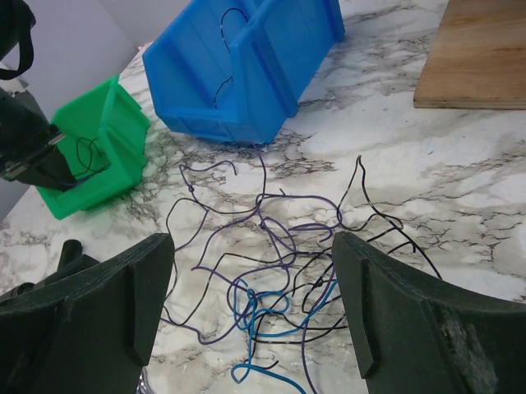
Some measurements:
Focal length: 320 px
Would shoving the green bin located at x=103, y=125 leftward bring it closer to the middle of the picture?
no
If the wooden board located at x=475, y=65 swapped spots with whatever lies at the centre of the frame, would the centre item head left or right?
right
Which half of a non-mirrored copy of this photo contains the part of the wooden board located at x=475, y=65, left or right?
right
